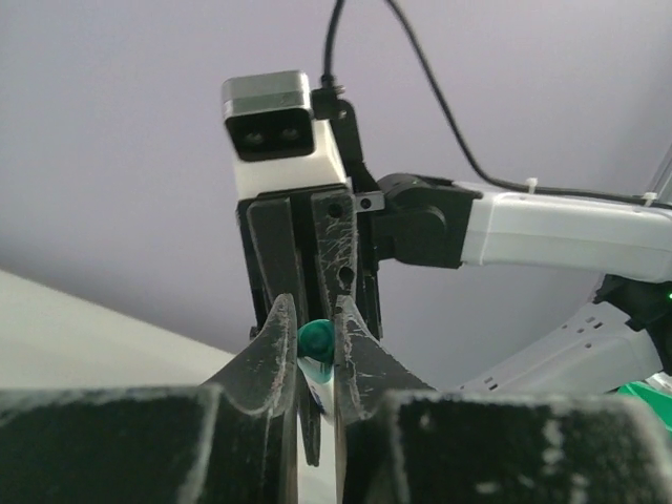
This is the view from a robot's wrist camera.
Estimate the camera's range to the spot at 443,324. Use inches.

28.6 inches.

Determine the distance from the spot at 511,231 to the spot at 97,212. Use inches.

25.2 inches.

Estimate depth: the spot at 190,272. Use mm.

726 millimeters.

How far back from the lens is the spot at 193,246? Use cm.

71.6 centimeters.

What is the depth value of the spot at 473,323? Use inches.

28.4 inches.

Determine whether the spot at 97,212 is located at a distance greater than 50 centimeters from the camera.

Yes.

